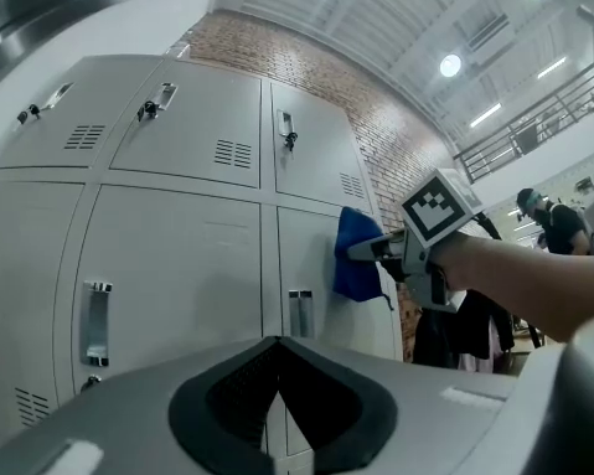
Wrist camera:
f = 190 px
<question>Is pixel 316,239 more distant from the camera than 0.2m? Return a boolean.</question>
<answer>true</answer>
